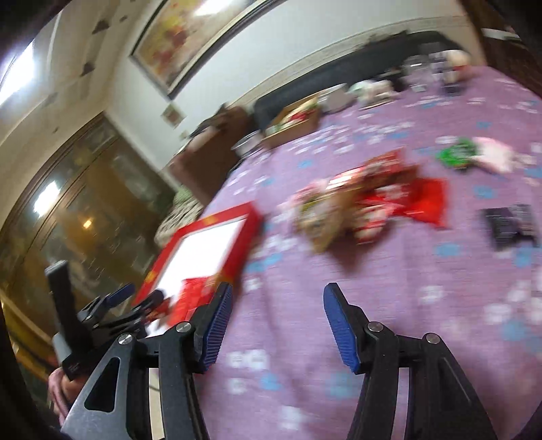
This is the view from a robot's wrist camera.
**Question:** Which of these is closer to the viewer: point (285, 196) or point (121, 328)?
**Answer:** point (121, 328)

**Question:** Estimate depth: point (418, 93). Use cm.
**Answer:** 32.4

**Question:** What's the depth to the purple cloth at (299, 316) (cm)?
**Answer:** 18.1

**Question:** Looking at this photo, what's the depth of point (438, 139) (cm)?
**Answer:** 20.9

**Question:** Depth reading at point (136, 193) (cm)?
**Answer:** 270.3

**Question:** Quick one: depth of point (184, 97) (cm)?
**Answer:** 185.1

